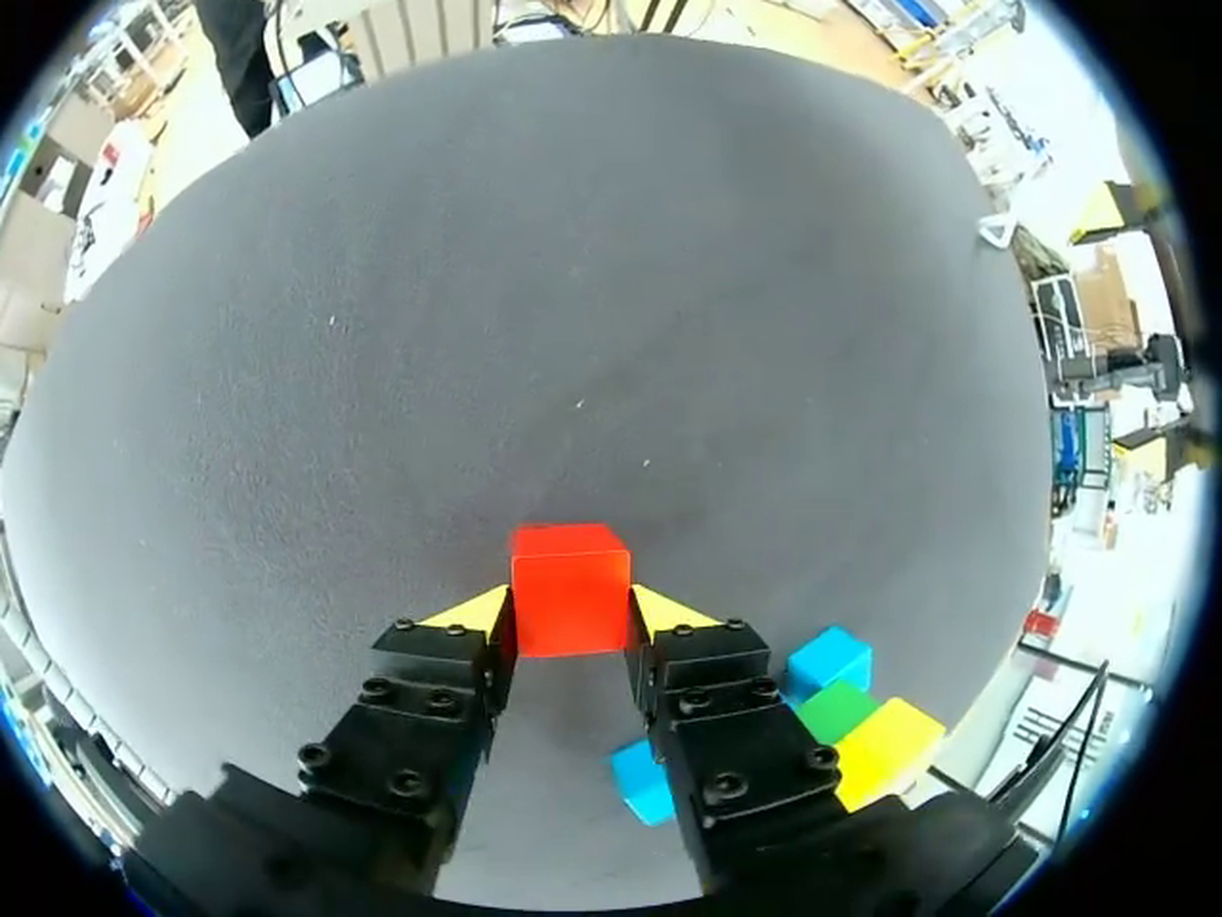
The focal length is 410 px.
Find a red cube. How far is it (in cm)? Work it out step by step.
Location: (569, 591)
Edge pixels: (512, 591), (629, 591)
Size in the image = 629 − 512 = 117 px
Actual size ≈ 2.9 cm
Distance from the camera = focal length × actual size / size in the image = 410 × 2.9 / 117 = 10.2 cm
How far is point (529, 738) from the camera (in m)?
0.131
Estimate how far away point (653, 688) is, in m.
0.075
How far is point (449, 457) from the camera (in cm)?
12.6
